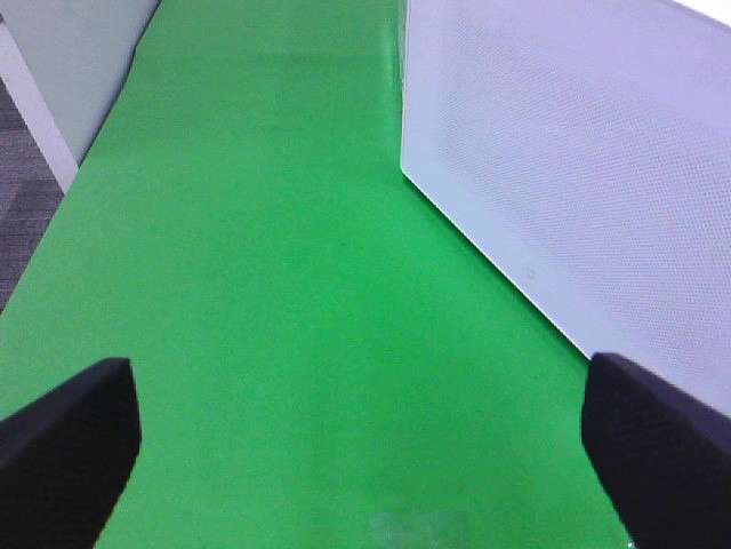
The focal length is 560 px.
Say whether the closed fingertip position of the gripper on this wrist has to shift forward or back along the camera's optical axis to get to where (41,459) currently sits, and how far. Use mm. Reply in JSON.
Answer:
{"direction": "back", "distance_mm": 34}

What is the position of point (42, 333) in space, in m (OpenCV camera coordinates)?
(-0.255, 0.066, 0.452)

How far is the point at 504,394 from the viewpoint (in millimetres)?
398

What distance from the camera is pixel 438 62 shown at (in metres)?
0.427

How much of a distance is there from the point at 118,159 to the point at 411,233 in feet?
1.069

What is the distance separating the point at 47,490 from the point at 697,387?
1.114 feet

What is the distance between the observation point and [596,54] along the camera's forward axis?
297 mm

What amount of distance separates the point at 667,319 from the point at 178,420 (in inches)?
12.64

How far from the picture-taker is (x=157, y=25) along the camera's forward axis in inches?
31.27

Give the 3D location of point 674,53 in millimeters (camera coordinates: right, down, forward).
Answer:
(141, -89, 258)

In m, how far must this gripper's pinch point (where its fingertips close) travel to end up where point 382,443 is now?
0.275

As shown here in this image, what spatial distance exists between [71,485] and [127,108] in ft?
2.117

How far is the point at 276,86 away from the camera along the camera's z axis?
0.678 meters

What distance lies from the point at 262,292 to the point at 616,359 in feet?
1.252

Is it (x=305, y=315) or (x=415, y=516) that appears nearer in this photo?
(x=415, y=516)

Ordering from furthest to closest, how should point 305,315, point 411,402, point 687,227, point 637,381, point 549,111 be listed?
1. point 305,315
2. point 411,402
3. point 549,111
4. point 687,227
5. point 637,381

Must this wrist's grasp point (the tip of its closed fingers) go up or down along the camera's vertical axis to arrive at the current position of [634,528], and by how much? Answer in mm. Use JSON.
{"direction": "down", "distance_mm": 19}

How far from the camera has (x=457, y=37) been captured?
395mm

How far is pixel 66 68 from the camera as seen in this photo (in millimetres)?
587

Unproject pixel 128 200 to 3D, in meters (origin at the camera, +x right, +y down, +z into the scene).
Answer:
(-0.230, -0.048, 0.554)

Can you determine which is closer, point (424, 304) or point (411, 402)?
point (411, 402)

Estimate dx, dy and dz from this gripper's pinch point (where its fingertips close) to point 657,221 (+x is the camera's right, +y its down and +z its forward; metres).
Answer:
(0.157, -0.047, 0.184)

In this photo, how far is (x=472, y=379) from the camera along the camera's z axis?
1.334ft

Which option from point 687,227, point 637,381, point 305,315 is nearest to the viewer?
point 637,381

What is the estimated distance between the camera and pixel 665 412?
9.4cm

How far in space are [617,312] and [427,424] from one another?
5.66 inches
